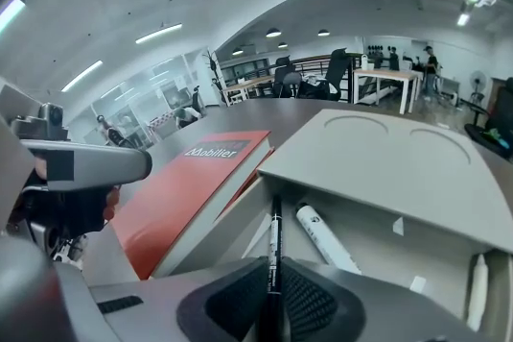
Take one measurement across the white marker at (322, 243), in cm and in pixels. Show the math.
True span ≈ 1.8 cm
Edge pixels: (316, 249), (335, 234)
Span in the image = √((335 - 316)² + (249 - 234)²) = 24 px
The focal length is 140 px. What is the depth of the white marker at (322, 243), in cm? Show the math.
Distance from the camera = focal length · true span / span in the image = 140 · 1.8 / 24 = 10.5 cm
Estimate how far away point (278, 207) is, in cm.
14.1
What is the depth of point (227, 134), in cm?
25.3
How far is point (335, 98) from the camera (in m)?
1.743
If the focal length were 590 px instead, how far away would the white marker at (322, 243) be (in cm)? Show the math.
Distance from the camera = focal length · true span / span in the image = 590 · 1.8 / 24 = 44.2 cm
